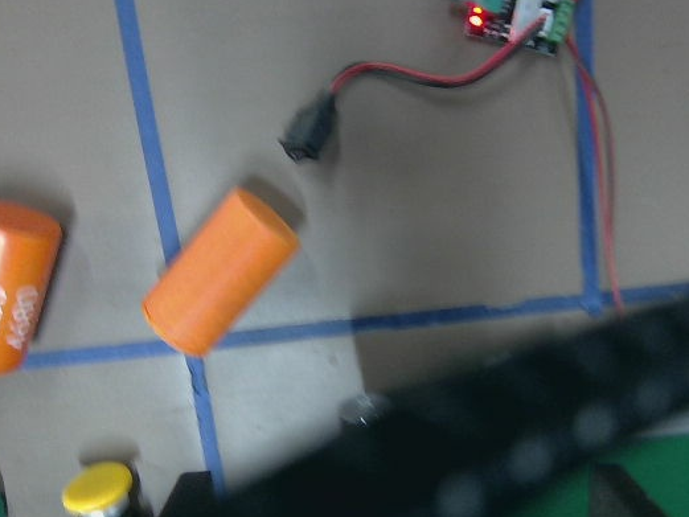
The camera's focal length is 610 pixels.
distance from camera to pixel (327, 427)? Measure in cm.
The camera is 37.8 cm from pixel (327, 427).
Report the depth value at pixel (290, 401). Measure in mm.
Roughly 374 mm.
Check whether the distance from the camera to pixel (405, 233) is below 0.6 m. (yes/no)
yes
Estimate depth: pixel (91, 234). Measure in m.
0.350 m.
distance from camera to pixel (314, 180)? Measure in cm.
Maybe 34.3 cm.
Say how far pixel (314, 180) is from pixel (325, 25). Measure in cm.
About 8.2 cm.
